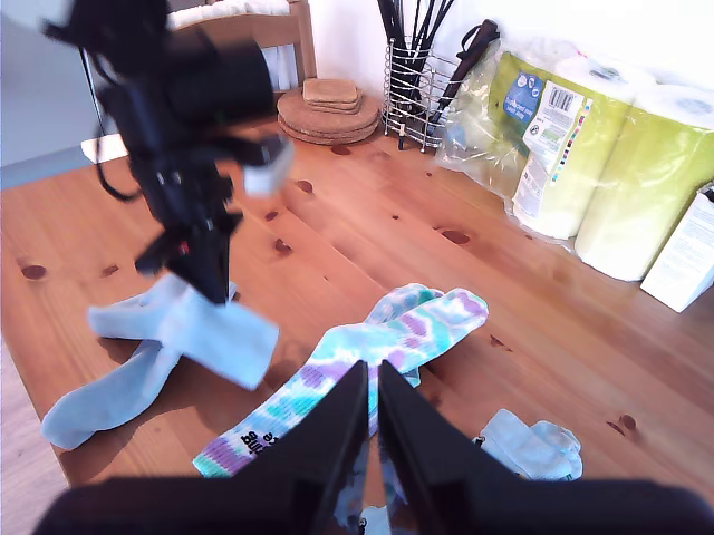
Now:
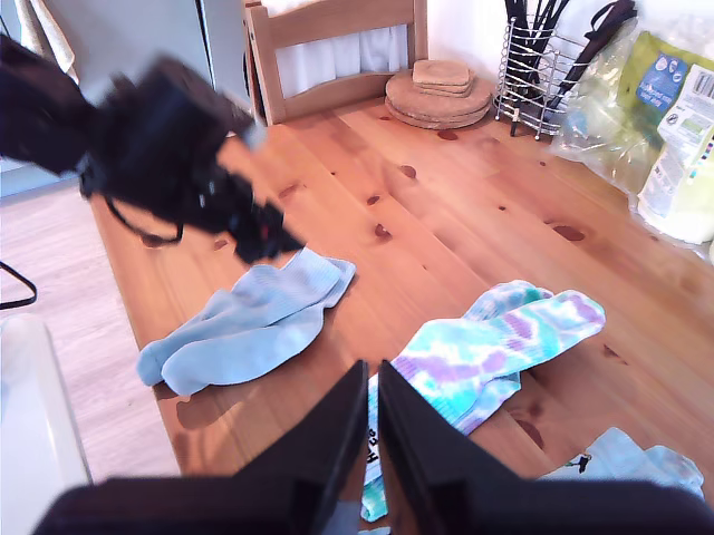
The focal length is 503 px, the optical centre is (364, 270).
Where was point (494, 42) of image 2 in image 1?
[377, 62]
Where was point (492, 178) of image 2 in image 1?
[384, 190]
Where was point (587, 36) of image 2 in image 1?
[458, 56]
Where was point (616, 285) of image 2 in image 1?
[498, 281]
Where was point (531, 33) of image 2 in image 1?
[410, 54]
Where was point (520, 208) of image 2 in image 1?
[411, 217]
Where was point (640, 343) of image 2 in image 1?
[522, 331]
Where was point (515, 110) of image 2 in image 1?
[402, 126]
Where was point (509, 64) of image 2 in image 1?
[392, 82]
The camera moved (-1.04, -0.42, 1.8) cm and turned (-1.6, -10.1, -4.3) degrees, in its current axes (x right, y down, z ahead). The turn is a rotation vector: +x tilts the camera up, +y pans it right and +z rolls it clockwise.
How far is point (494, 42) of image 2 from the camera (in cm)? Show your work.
Match in image 1: (377, 62)
Lens distortion: small
Without the rotation = (377, 62) rotated by (1.6, 10.1, 4.3) degrees = (485, 45)
Shift in x = 485 − 494 = -9 px, too small to triangulate
Estimated depth ≈ 93.1 cm
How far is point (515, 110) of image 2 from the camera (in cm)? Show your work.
Match in image 1: (402, 126)
Lens distortion: small
Without the rotation = (402, 126) rotated by (1.6, 10.1, 4.3) degrees = (506, 113)
Shift in x = 506 − 515 = -9 px, too small to triangulate
Estimated depth ≈ 83.5 cm
